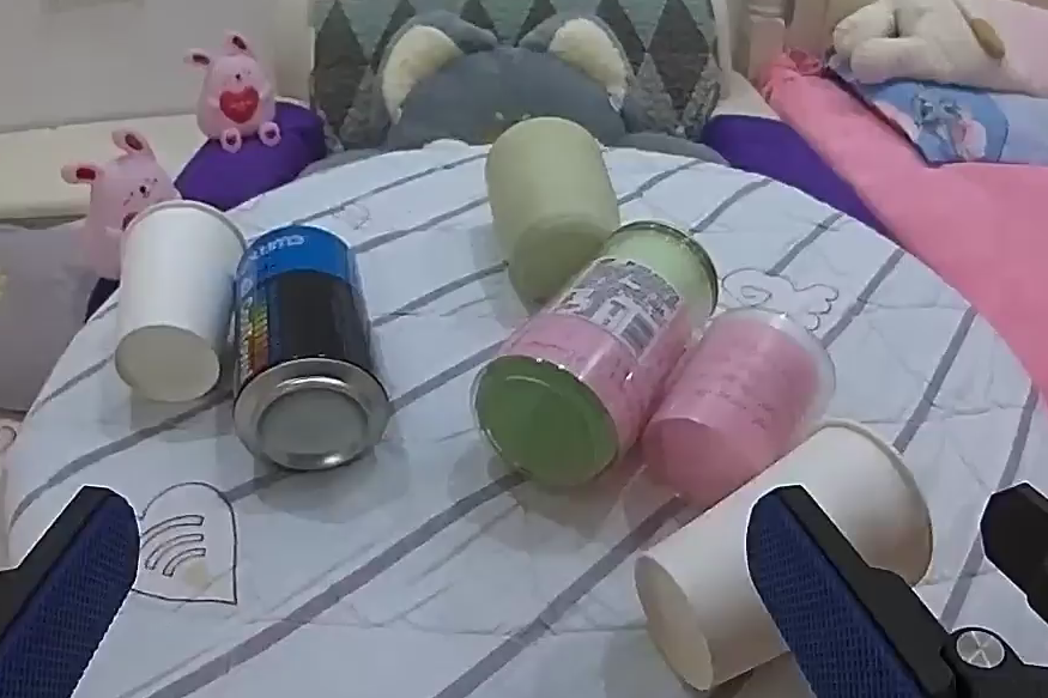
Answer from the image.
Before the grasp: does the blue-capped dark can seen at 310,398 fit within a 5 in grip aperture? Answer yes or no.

Yes

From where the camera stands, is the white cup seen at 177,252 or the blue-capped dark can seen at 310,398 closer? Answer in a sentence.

Between the white cup seen at 177,252 and the blue-capped dark can seen at 310,398, the one more in the foreground is the blue-capped dark can.

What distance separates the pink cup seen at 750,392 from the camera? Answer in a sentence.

The pink cup seen at 750,392 is at a depth of 26.4 cm.

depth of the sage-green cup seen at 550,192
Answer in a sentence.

The distance between the lens and the sage-green cup seen at 550,192 is 40.2 cm.

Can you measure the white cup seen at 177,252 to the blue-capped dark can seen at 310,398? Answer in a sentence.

Between the white cup seen at 177,252 and the blue-capped dark can seen at 310,398, the distance is 12.1 cm.

